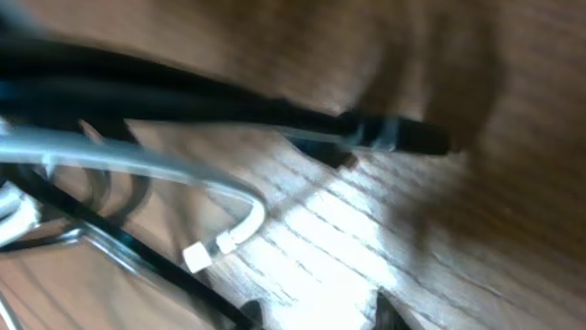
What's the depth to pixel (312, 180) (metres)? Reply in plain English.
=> Close to 0.129 m.
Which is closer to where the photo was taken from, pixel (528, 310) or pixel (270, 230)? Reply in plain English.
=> Going with pixel (528, 310).
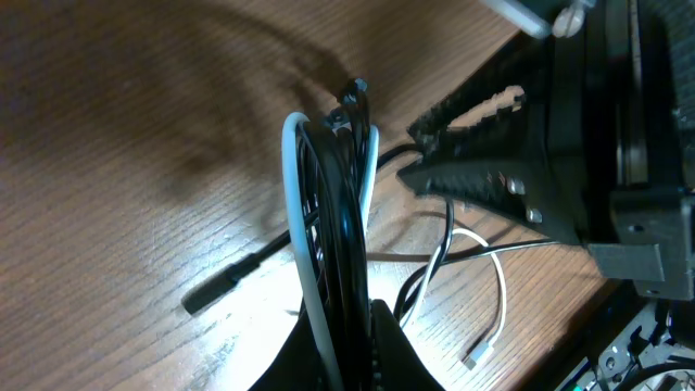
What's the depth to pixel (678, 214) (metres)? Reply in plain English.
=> Close to 0.093 m.
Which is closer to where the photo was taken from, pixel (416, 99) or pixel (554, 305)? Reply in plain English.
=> Going with pixel (416, 99).
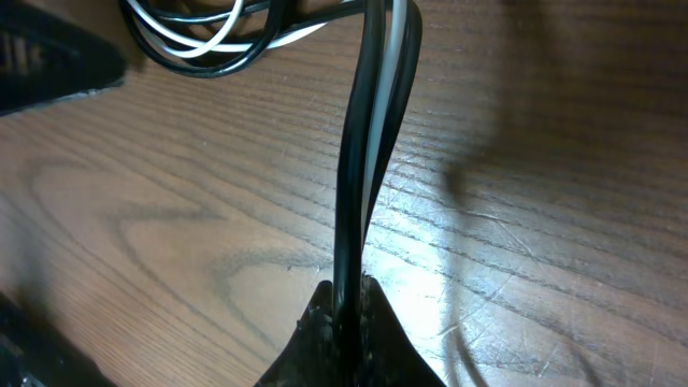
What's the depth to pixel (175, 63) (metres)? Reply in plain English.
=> Close to 0.170 m.
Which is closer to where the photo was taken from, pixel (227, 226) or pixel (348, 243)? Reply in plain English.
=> Going with pixel (348, 243).
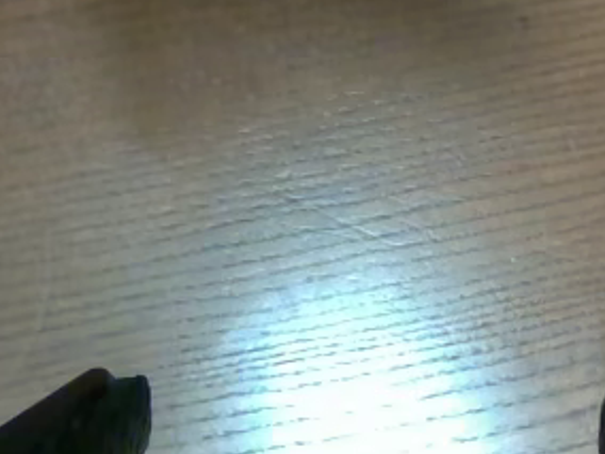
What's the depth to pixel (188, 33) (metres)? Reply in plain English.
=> Close to 0.178 m.
